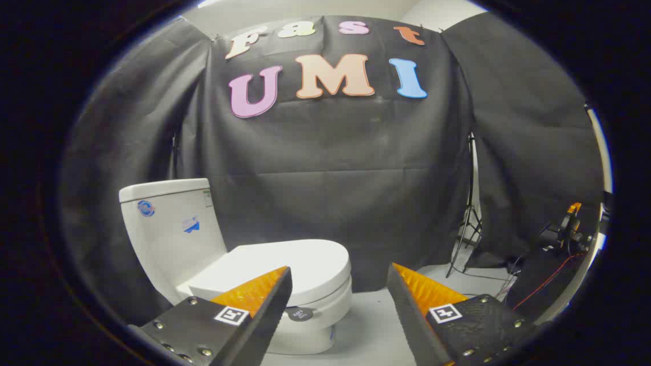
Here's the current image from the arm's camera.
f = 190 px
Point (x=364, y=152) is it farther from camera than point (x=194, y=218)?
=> yes
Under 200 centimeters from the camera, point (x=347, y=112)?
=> yes
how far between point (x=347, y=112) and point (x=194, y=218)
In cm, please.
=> 78.8 centimeters
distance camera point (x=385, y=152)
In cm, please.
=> 79.5 centimeters
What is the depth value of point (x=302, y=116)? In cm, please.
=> 82.6 centimeters
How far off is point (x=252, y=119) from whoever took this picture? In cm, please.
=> 84.4 centimeters
